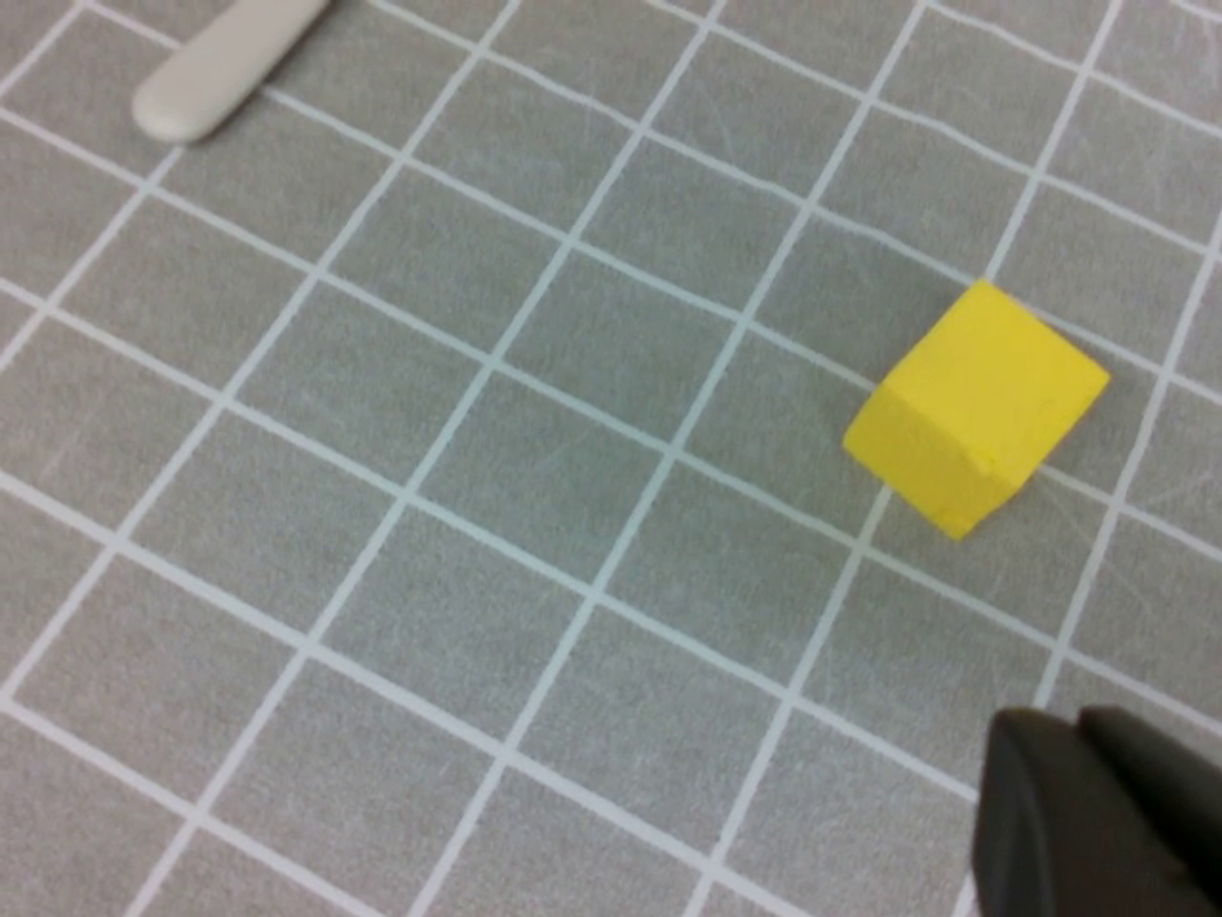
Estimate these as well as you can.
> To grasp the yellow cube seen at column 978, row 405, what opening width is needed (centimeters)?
approx. 4.8 centimeters
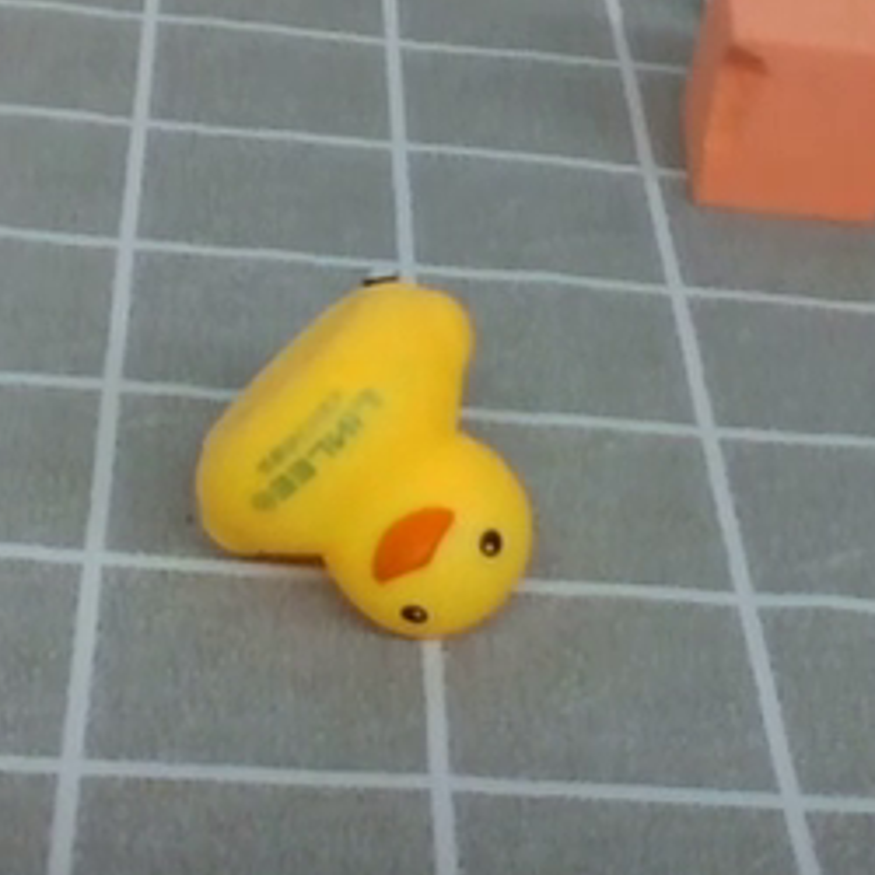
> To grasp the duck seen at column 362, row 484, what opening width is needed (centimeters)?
approx. 4.6 centimeters
